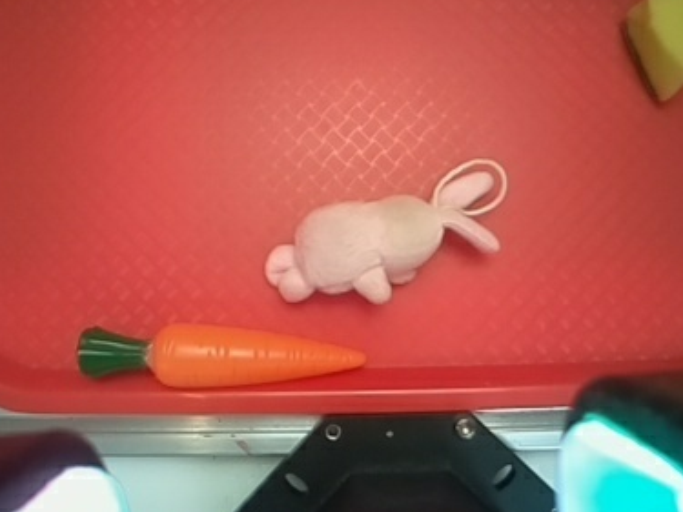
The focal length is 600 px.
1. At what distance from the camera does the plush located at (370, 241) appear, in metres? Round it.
0.25 m
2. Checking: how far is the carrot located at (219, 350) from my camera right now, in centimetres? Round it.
26 cm
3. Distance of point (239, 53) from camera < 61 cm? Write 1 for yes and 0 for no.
1
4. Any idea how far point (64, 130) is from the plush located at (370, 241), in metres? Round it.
0.16 m
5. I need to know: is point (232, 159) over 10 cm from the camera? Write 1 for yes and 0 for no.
1
